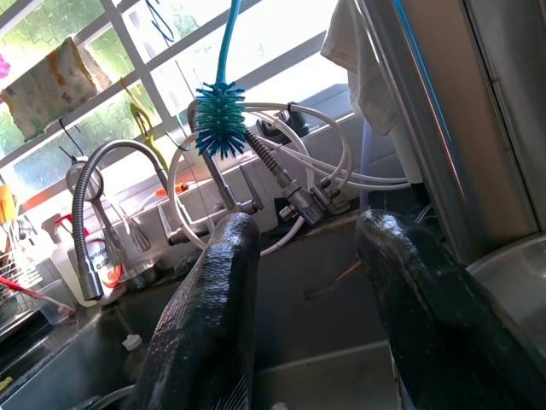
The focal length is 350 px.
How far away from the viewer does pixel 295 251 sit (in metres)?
0.548

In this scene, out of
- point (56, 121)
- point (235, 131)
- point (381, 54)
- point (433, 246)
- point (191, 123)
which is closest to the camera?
point (433, 246)

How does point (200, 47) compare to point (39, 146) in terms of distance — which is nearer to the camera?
point (200, 47)

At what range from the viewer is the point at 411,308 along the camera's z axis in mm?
66

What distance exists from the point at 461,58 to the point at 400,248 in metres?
0.187

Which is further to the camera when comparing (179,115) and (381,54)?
(179,115)

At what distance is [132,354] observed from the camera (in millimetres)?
626

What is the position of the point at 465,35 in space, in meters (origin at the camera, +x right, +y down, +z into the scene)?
(0.118, -0.099, 0.200)

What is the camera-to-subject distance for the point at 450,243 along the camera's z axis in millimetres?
259

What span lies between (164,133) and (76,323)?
0.405 m

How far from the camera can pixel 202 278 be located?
0.065 metres

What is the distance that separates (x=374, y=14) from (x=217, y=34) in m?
0.393

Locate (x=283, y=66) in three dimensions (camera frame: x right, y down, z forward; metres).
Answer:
(0.022, -0.222, 0.553)

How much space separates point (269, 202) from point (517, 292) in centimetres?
41.5

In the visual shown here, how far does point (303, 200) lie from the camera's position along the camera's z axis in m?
0.388

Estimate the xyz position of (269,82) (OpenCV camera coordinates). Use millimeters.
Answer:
(-2, -203, 578)

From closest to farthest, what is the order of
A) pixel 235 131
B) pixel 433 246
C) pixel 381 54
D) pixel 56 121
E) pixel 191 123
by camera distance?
pixel 433 246, pixel 381 54, pixel 235 131, pixel 191 123, pixel 56 121

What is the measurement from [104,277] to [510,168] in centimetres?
68.4

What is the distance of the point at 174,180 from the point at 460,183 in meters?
0.472

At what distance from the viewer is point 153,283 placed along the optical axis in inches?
25.65

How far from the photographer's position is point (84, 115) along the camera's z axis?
0.661 m

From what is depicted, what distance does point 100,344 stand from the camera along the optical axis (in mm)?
619
